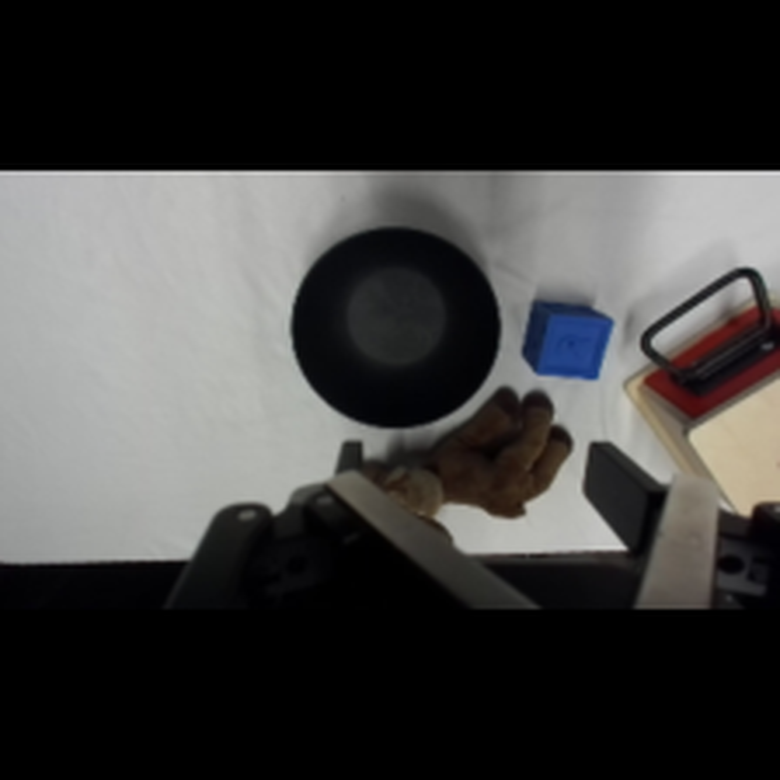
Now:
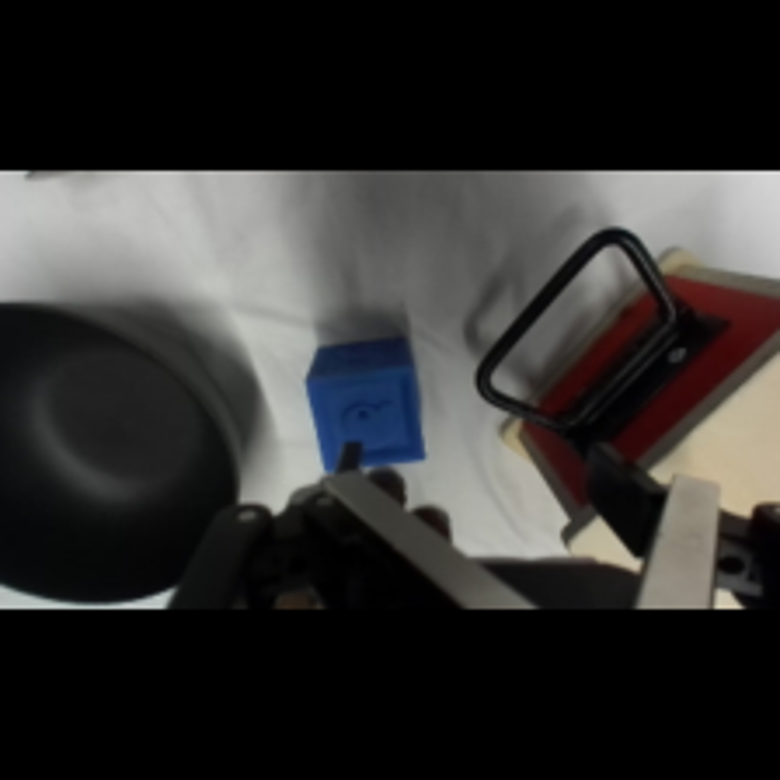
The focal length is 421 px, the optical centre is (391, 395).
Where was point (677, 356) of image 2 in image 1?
[767, 346]
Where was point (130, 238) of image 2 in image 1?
[452, 208]
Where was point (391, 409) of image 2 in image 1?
[589, 344]
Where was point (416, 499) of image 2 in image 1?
[554, 417]
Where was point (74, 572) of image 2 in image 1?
[355, 404]
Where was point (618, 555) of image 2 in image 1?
[708, 446]
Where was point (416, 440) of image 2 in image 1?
[595, 366]
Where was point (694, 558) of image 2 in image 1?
on the gripper
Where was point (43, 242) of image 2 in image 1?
[400, 198]
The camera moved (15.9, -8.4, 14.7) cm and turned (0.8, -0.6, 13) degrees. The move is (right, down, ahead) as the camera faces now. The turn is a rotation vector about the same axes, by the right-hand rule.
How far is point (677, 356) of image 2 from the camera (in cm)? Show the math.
In image 1: (767, 346)
Lens distortion: small
Without the rotation = (767, 346) rotated by (-0.8, 0.6, -13) degrees = (754, 267)
Shift in y = 267 - 356 = -89 px
Pixels from centre = 267 - 395 = -128 px
Depth = (focal length * move down - pixels from centre * move ahead) / shift = (421 * (-8.4) - (-128) * 14.7) / (-89) = (-3536.4 - (-1881.6)) / (-89) = -1654.8 / (-89) = 18.6 cm
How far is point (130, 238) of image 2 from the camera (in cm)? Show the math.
In image 1: (452, 208)
Lens distortion: small
Without the rotation = (452, 208) rotated by (-0.8, 0.6, -13) degrees = (413, 205)
Shift in x = 413 - 130 = 283 px
Pixels from centre = 413 - 391 = 22 px
Depth = (focal length * move right - pixels from centre * move ahead) / shift = (421 * 15.9 - 22 * 14.7) / 283 = (6693.9 - 323.4) / 283 = 6370.5 / 283 = 22.5 cm
